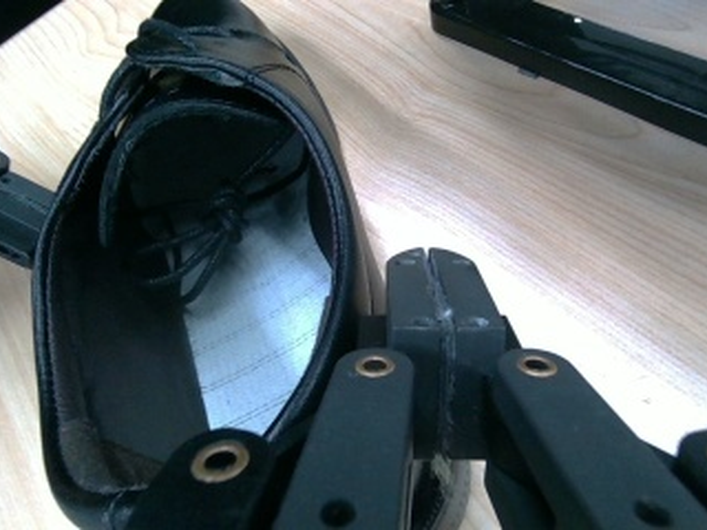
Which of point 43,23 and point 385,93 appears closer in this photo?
point 385,93

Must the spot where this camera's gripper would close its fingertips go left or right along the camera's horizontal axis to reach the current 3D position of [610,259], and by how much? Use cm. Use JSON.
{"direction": "right", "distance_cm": 7.7}

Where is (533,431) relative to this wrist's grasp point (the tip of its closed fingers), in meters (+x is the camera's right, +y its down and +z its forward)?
(0.005, 0.014, -0.053)

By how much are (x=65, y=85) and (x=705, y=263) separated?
15.11 inches

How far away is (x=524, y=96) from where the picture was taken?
215 mm

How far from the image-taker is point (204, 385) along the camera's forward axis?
0.194 m

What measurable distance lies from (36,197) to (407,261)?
14.0 cm

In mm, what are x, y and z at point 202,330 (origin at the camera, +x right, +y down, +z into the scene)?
(-63, 27, 207)

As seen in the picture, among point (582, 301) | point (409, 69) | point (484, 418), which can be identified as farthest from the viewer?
point (409, 69)

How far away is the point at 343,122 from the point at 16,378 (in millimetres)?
192

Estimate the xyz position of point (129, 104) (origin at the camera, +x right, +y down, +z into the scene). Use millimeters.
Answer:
(-60, -43, 132)

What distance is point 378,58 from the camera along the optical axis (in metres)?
0.256

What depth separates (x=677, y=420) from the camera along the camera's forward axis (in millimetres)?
138

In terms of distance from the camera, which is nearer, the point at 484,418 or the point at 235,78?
the point at 484,418

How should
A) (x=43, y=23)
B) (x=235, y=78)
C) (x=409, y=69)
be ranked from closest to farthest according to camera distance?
1. (x=235, y=78)
2. (x=409, y=69)
3. (x=43, y=23)

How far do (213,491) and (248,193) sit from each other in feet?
0.578

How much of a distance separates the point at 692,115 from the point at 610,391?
11.2 cm

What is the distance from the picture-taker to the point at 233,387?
0.623 ft

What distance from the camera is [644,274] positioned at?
6.35 inches

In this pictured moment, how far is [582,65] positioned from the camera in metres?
0.199

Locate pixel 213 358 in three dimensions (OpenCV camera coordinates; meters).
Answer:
(-0.056, 0.038, 0.199)

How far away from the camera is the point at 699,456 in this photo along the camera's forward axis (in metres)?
0.053

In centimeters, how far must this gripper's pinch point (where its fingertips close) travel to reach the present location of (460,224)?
8.9

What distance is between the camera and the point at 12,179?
0.175 meters

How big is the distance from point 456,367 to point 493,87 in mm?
183

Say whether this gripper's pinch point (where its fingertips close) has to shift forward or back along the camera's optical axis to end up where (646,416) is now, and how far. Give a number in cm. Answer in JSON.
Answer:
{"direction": "forward", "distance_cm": 3.0}
